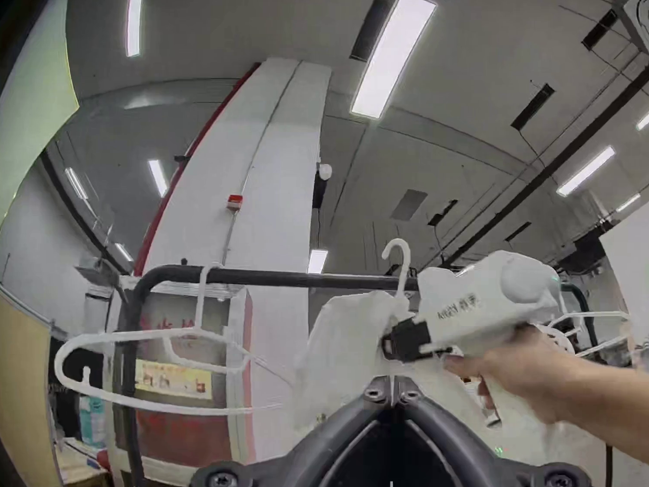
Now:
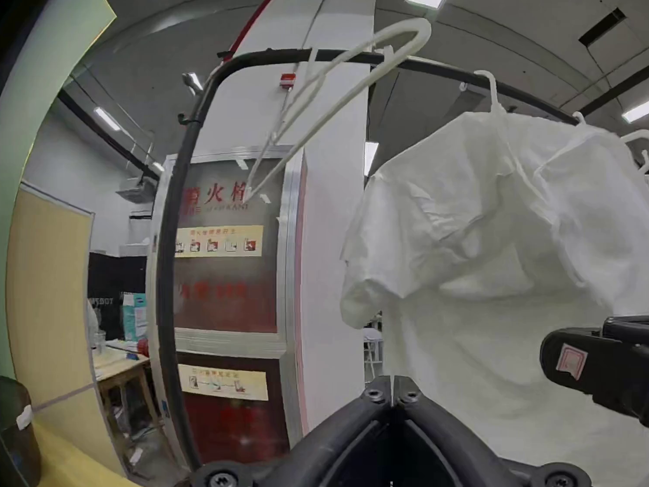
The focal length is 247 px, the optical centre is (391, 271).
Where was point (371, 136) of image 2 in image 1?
[321, 242]
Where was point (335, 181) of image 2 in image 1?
[279, 314]
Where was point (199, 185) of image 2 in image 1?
[150, 316]
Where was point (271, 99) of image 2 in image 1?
[218, 221]
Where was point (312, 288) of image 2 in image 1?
[264, 423]
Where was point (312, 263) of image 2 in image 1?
[262, 398]
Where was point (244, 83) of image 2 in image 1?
[195, 199]
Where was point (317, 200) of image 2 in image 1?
[263, 334]
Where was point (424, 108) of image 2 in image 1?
[371, 212]
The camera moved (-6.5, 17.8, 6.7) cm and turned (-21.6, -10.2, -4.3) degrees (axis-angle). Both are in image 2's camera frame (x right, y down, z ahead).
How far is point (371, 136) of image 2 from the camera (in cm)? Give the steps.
Same point in image 1: (321, 242)
Lens distortion: too large to triangulate
Estimated depth ≈ 473.0 cm
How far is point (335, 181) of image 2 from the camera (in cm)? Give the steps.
Same point in image 1: (279, 314)
Lens distortion: too large to triangulate
Estimated depth ≈ 117.2 cm
